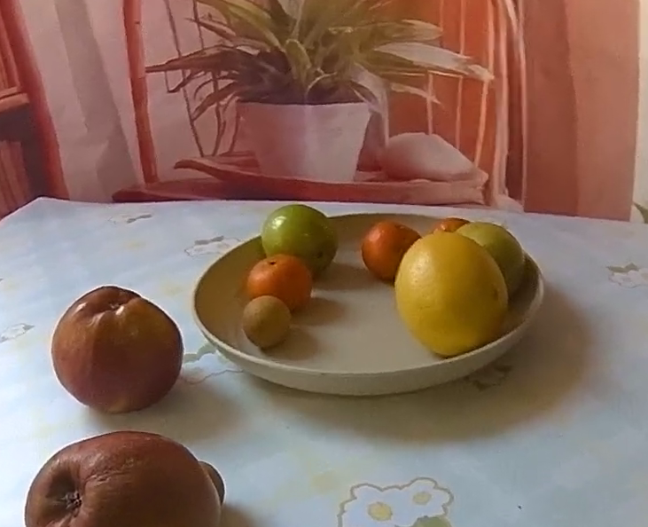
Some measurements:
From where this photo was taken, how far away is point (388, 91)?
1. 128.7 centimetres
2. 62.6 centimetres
2.
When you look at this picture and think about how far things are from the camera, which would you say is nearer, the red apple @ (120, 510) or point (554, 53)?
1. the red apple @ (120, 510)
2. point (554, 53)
1.
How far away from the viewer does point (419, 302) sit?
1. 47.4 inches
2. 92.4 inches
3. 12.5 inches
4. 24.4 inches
3.
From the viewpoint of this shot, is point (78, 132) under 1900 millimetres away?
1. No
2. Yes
2.
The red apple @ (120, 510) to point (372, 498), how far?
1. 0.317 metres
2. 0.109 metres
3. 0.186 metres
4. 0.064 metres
2.
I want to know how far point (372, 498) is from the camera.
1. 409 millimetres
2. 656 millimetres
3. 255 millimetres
3.
